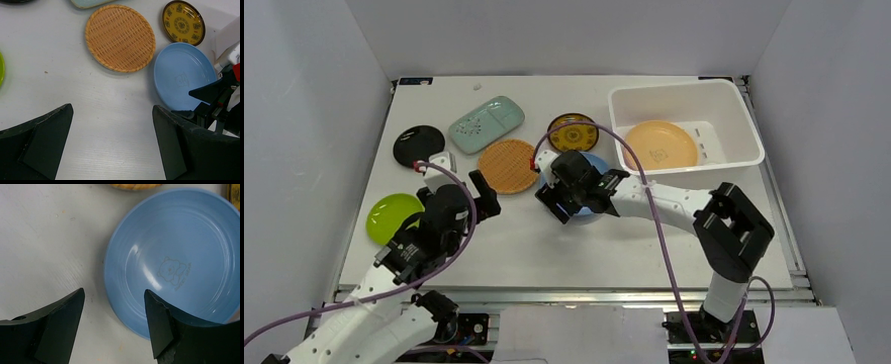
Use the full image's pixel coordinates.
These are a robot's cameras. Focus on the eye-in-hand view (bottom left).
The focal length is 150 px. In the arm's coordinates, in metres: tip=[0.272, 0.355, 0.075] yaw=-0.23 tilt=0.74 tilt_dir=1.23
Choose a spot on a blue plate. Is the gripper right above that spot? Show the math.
Blue plate: at (176, 255)
Spot straight below the gripper: (112, 284)
Offset right in the image ≈ 0.092 m
Offset up in the image ≈ 0.038 m
Image right, in the arm's axes = (cos(yaw), sin(yaw)) = (cos(-0.23), sin(-0.23)) = (0.974, -0.228)
Image up, in the arm's axes = (-sin(yaw), cos(yaw)) = (0.228, 0.974)
Move = offset right · image right + offset up · image up = 0.092 · (0.974, -0.228) + 0.038 · (0.228, 0.974) = (0.098, 0.016) m
Target = tip + move = (0.272, 0.355) + (0.098, 0.016) = (0.370, 0.371) m
Distance to move = √(0.098² + 0.016²) = 0.099 m
Lined up (within 0.02 m)? 0.099 ≥ 0.02, so no
